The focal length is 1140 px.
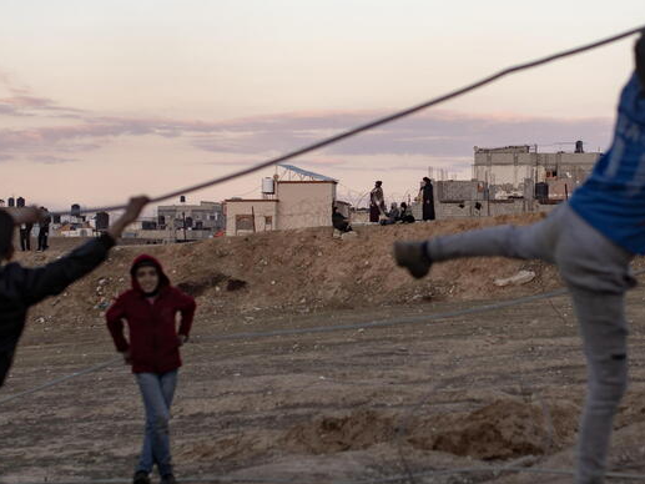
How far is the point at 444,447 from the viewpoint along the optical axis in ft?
33.5

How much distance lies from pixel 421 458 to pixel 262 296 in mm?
21430

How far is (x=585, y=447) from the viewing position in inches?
194

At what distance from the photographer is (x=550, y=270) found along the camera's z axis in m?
28.3

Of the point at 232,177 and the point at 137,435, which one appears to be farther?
the point at 137,435

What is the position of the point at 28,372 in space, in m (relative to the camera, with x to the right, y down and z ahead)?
(-5.51, 2.44, 21.55)

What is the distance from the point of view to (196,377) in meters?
18.4

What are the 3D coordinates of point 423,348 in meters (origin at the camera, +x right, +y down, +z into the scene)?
(1.77, 1.87, 20.08)

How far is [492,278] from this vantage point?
92.6ft

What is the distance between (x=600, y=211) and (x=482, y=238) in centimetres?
53

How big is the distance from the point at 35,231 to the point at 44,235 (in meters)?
19.7

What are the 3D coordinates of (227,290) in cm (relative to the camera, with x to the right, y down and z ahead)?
(-251, 127, 3032)

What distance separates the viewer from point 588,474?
16.1ft

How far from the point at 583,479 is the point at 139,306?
4.34 m

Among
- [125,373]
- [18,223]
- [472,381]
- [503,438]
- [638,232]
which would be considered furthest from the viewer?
[125,373]

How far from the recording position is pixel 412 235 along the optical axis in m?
30.6

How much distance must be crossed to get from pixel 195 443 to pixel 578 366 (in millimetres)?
7041

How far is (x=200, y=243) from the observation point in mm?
32993

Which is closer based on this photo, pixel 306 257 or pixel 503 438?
pixel 503 438

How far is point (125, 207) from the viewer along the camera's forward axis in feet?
19.0

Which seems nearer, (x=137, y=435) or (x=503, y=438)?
(x=503, y=438)

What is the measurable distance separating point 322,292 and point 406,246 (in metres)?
24.5

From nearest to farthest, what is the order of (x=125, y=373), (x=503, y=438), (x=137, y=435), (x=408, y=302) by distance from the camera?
(x=503, y=438), (x=137, y=435), (x=125, y=373), (x=408, y=302)
